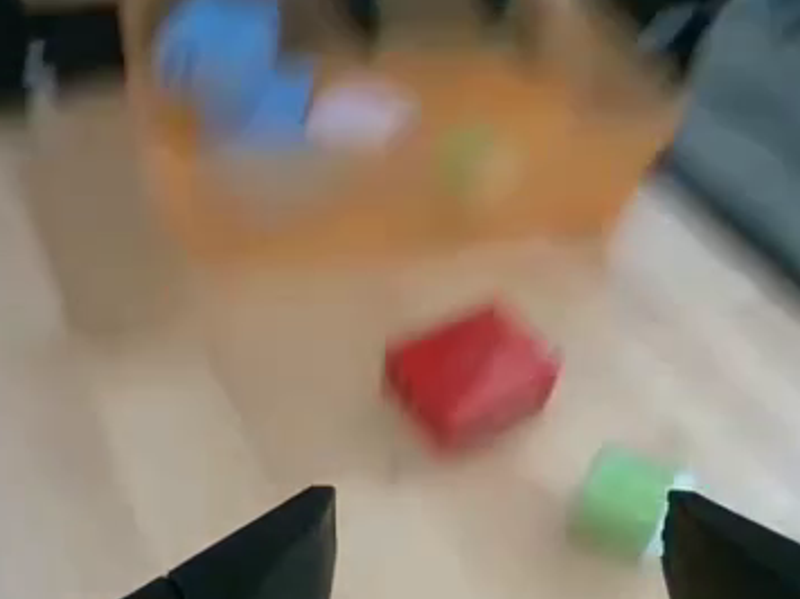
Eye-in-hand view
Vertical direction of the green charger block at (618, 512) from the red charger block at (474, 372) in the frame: down
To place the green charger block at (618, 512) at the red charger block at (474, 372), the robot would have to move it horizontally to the left in the image.
